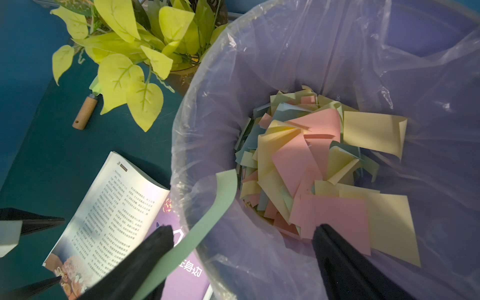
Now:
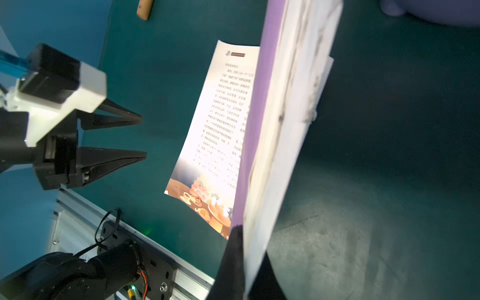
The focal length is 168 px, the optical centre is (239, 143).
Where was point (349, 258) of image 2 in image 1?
out of view
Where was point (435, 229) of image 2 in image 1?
out of view
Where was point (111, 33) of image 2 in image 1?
[41, 125]
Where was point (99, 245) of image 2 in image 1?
out of view
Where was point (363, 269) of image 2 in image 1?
out of view
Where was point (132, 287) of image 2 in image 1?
out of view
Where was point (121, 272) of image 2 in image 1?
out of view
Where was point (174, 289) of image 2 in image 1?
out of view
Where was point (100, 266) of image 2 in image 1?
out of view
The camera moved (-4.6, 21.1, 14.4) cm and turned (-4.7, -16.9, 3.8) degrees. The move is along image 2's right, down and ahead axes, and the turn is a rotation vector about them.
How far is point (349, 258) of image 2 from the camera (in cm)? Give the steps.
In image 1: out of view, so can't triangulate
Depth by eye ≈ 19.7 cm
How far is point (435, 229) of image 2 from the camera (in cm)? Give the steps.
In image 1: out of view, so can't triangulate
Depth by eye ≈ 17.3 cm
